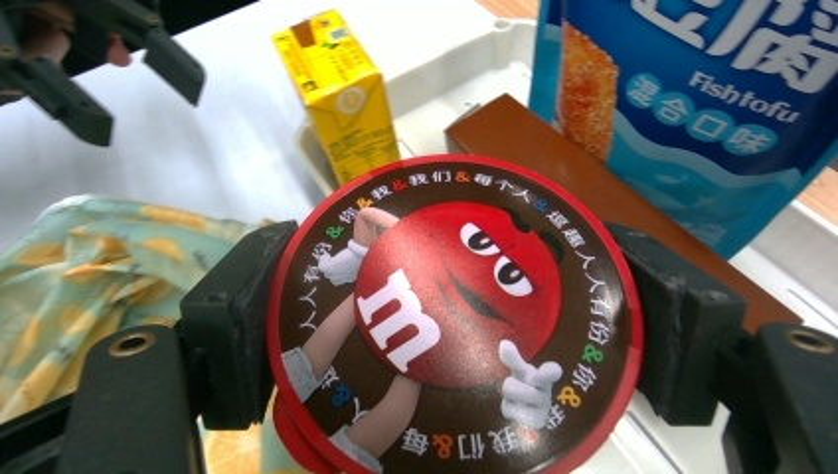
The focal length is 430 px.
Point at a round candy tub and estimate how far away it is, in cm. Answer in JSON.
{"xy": [455, 313], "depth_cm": 7.7}
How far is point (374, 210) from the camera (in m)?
0.087
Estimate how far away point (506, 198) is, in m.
0.088
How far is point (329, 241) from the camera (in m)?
0.084
